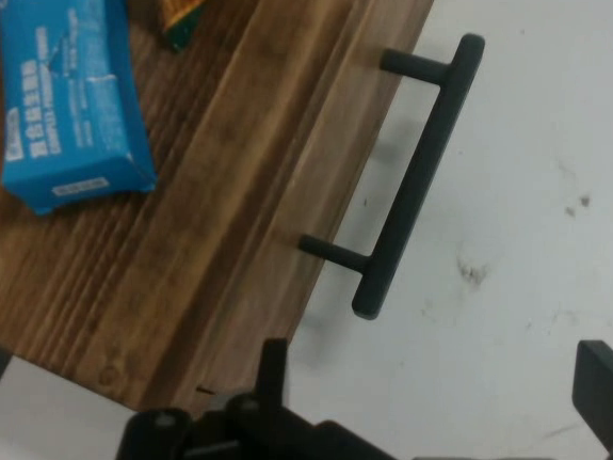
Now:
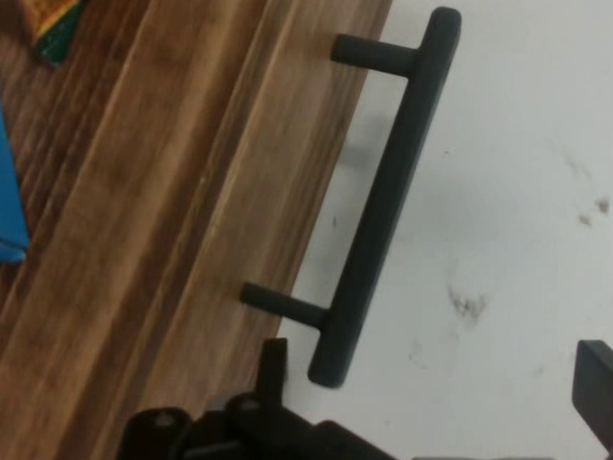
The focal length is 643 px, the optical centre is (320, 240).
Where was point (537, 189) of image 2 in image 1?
[533, 186]
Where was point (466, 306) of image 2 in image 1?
[471, 274]
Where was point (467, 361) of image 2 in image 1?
[470, 319]
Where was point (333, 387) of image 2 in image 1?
[369, 318]
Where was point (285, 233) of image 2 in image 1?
[331, 203]
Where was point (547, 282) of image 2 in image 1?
[537, 259]
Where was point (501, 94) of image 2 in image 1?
[507, 110]
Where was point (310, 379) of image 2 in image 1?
[353, 308]
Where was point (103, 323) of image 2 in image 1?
[213, 240]
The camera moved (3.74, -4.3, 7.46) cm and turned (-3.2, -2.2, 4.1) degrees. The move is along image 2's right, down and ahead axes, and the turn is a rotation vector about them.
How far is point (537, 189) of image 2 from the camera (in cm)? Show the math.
Match in image 1: (533, 186)
Lens distortion: small
Corrected for the turn = (533, 186) rotated by (3.2, 2.2, -4.1) degrees = (557, 132)
Parallax in y = 132 - 189 = -57 px
Pixels from centre = 132 - 240 = -108 px
Depth = (focal length * move down - pixels from centre * move ahead) / parallax = (643 * (-4.3) - (-108) * 7.46) / (-57) = (-2764.9 - (-805.68)) / (-57) = -1959.22 / (-57) = 34.4 cm
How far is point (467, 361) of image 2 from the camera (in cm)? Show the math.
Match in image 1: (470, 319)
Lens distortion: small
Corrected for the turn = (470, 319) rotated by (3.2, 2.2, -4.1) degrees = (500, 272)
Parallax in y = 272 - 361 = -89 px
Pixels from centre = 272 - 240 = 32 px
Depth = (focal length * move down - pixels from centre * move ahead) / parallax = (643 * (-4.3) - 32 * 7.46) / (-89) = (-2764.9 - 238.72) / (-89) = -3003.62 / (-89) = 33.7 cm
